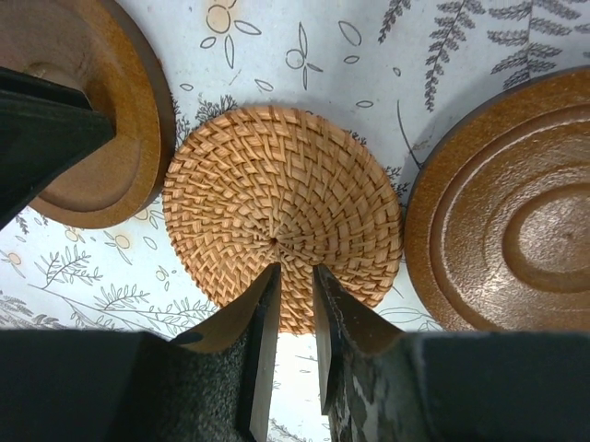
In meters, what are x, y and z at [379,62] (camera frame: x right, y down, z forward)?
(0.027, -0.055, 0.121)

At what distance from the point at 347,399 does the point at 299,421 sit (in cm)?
17.8

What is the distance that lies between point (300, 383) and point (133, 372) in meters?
0.181

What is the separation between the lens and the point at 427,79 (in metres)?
0.119

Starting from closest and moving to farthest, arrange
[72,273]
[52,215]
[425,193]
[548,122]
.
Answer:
1. [548,122]
2. [425,193]
3. [52,215]
4. [72,273]

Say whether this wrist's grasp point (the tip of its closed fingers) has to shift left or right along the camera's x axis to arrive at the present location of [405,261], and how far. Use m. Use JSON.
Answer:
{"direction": "right", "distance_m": 0.045}

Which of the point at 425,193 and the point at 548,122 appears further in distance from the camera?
the point at 425,193

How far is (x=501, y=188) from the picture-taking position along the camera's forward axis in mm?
121

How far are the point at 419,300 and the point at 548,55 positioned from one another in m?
0.099

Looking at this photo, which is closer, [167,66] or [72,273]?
[167,66]

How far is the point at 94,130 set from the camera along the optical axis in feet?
0.459

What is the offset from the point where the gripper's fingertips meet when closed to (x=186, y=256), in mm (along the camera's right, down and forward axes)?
(-52, -4, 23)

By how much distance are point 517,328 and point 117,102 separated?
18.0 centimetres

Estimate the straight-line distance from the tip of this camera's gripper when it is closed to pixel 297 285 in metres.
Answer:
0.016

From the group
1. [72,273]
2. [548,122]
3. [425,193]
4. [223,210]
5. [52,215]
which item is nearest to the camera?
[548,122]

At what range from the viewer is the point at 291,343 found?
18.5 centimetres

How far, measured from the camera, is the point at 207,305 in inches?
7.50

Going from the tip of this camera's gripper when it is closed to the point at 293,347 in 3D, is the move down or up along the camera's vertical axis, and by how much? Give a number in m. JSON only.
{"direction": "down", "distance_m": 0.045}

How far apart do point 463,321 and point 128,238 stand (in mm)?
162

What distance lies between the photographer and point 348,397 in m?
0.055

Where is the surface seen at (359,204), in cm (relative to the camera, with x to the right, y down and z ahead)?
(2.4, -0.8, 13.9)

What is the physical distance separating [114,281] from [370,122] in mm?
164

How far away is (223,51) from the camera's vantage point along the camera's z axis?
5.24 inches

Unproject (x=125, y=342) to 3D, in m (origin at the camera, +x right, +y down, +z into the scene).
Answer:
(-0.016, 0.011, 0.034)

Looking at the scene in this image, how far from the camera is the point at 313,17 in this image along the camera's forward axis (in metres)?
0.120

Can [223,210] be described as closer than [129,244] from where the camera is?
Yes

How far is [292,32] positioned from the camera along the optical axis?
12.4cm
